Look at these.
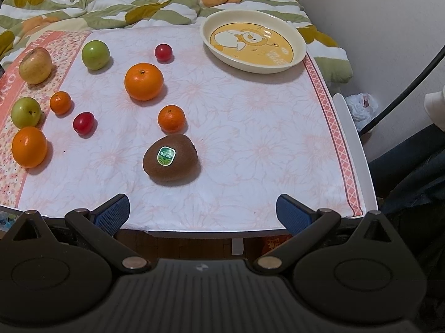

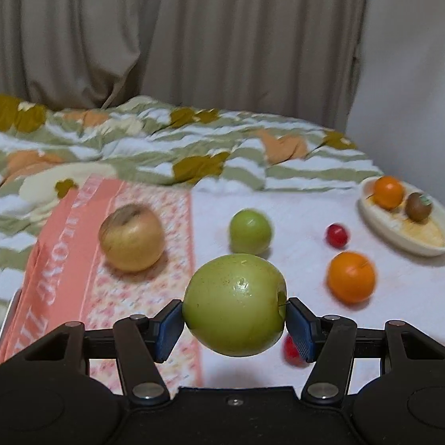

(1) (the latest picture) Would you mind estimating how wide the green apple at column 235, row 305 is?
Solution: about 4.9cm
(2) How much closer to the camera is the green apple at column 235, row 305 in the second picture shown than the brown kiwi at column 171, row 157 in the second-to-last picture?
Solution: 12.1cm
